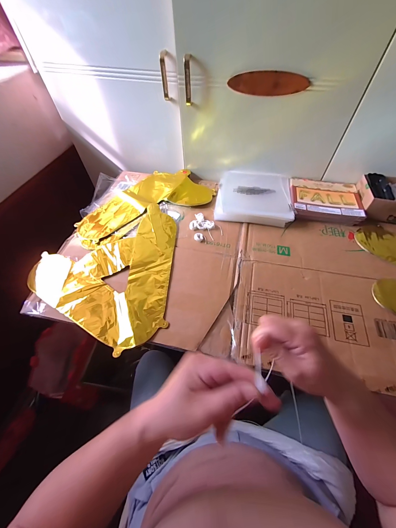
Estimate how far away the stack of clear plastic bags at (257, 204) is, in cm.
66.6
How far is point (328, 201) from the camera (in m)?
0.633
